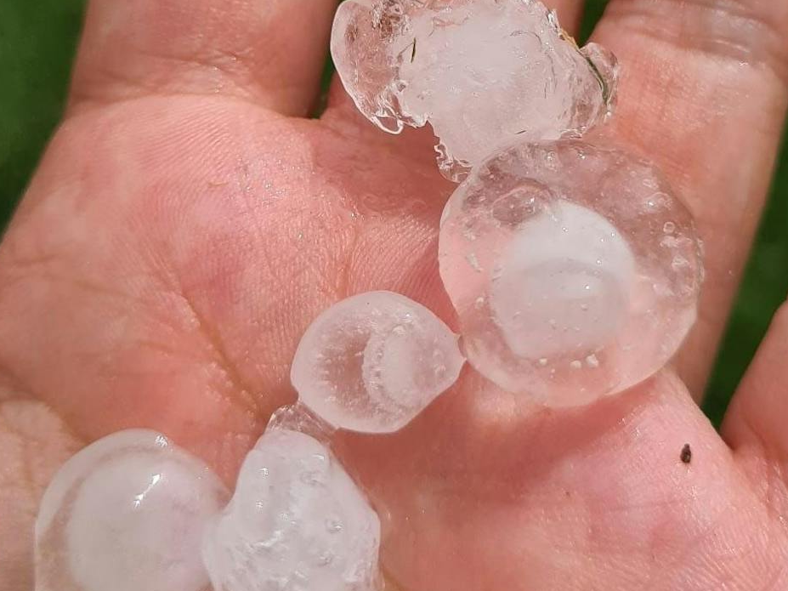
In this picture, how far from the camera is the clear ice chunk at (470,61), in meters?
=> It's about 0.156m away.
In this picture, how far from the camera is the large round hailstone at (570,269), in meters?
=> It's about 0.148m away.
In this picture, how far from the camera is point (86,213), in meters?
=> It's about 0.161m away.
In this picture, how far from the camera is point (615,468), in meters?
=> It's about 0.153m away.
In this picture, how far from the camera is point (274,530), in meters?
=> It's about 0.144m away.
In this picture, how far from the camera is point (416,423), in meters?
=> It's about 0.155m away.
